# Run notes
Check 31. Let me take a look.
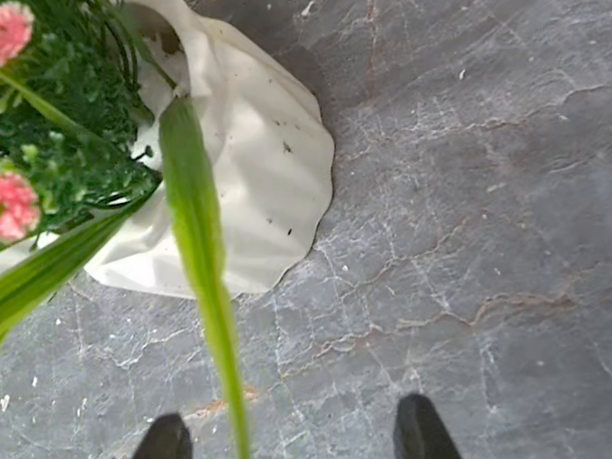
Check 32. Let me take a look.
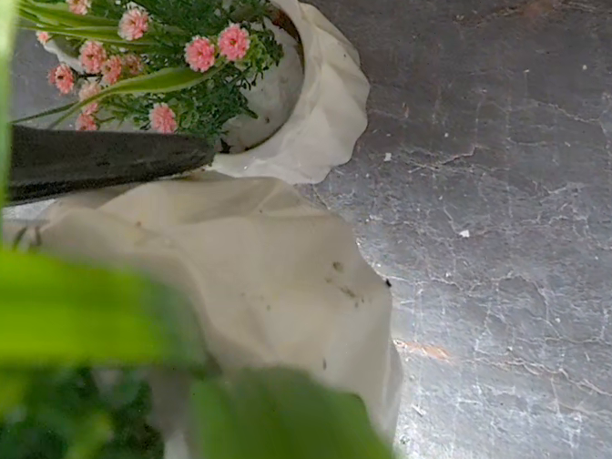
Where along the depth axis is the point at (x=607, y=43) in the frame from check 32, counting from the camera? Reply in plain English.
290 millimetres or so.
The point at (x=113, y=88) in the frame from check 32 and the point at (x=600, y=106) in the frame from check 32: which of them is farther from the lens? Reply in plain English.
The point at (x=600, y=106) in the frame from check 32 is farther.
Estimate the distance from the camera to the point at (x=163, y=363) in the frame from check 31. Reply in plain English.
The point at (x=163, y=363) in the frame from check 31 sits about 255 millimetres away.
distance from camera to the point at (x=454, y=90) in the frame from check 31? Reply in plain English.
Close to 217 millimetres.
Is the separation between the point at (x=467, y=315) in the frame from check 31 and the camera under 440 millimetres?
yes
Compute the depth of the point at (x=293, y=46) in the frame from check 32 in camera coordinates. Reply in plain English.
Maybe 283 millimetres.
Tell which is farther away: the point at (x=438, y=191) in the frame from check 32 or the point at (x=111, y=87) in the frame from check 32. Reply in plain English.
The point at (x=438, y=191) in the frame from check 32 is the more distant one.
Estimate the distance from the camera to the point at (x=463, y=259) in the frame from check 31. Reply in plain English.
Depth: 209 millimetres.
